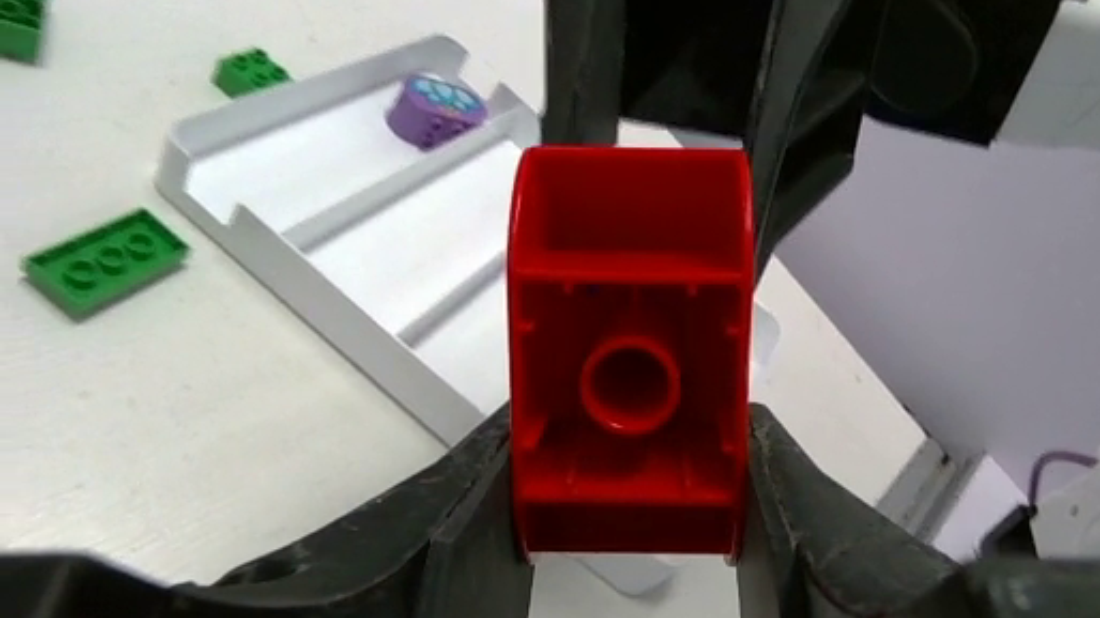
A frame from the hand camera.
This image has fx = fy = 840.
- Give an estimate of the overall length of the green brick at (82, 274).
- about 6.6 centimeters
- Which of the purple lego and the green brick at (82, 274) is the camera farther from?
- the purple lego
